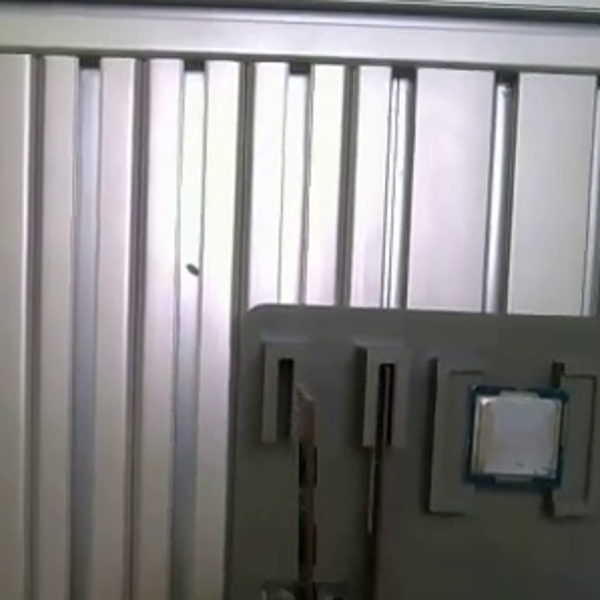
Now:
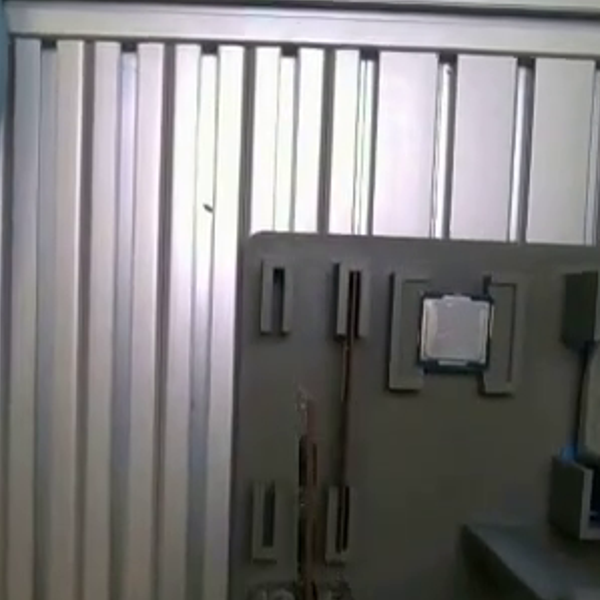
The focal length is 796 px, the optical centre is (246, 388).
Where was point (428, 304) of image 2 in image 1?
[482, 402]
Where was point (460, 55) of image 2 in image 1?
[522, 73]
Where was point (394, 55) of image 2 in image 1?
[435, 73]
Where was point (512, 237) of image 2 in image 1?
[588, 308]
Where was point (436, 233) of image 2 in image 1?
[489, 301]
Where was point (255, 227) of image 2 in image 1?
[255, 295]
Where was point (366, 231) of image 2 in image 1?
[398, 301]
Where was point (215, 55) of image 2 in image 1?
[202, 72]
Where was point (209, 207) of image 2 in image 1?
[195, 268]
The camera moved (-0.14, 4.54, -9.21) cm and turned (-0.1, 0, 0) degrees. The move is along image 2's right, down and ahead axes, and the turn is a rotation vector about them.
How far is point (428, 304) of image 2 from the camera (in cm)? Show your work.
Same point in image 1: (482, 402)
Lens distortion: small
With the camera's turn undone = (482, 402) rotated by (0.1, 0, 0) degrees = (482, 401)
Shift in y = 401 - 304 = 97 px
Pixels from centre = 401 - 388 = 13 px
Depth = (focal length * move down - pixels from centre * move ahead) / shift = (796 * 4.54 - 13 * (-9.21)) / 97 = (3613.84 - (-119.73)) / 97 = 3733.57 / 97 = 38.5 cm
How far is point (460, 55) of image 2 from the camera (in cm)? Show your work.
Same point in image 1: (522, 73)
Lens distortion: small
With the camera's turn undone = (522, 73) rotated by (0.1, 0, 0) degrees = (522, 71)
Shift in x = 522 - 460 = 62 px
Pixels from centre = 522 - 246 = 276 px
Depth = (focal length * move right - pixels from centre * move ahead) / shift = (796 * (-0.14) - 276 * (-9.21)) / 62 = (-111.44 - (-2541.96)) / 62 = 2430.52 / 62 = 39.2 cm
